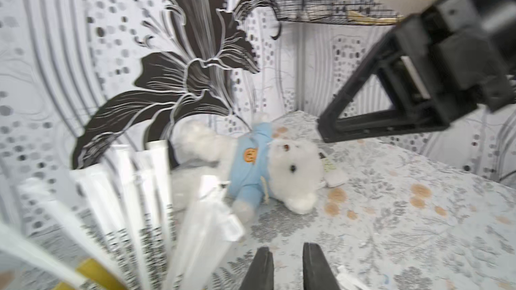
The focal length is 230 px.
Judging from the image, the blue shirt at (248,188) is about 151 mm long.
